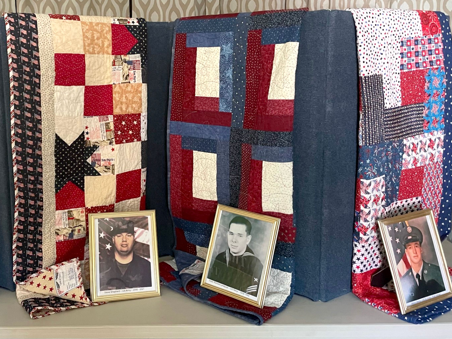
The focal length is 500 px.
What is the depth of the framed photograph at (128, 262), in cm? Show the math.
Edges: (124, 212), (124, 299)
True size ≈ 26.5 cm
Size in the image = 299 − 212 = 87 px
Depth = focal length × true size ÷ size in the image = 500 × 26.5 ÷ 87 = 152.3 cm
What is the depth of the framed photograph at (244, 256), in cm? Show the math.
Edges: (250, 211), (232, 297)
True size ≈ 25.6 cm
Size in the image = √((250 − 232)² + (297 − 211)²) = 88 px
Depth = focal length × true size ÷ size in the image = 500 × 25.6 ÷ 88 = 145.5 cm
